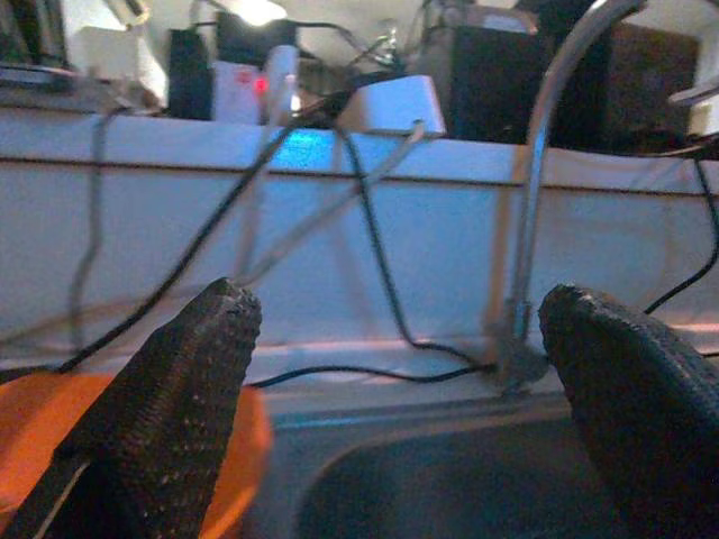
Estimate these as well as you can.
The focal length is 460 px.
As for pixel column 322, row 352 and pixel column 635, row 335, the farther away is pixel column 322, row 352.
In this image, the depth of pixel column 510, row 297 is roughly 445 millimetres.
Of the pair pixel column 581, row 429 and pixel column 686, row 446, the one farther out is pixel column 581, row 429.
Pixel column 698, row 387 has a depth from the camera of 62 millimetres.
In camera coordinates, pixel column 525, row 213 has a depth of 438 millimetres.
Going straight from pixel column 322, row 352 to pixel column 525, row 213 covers 238 millimetres.
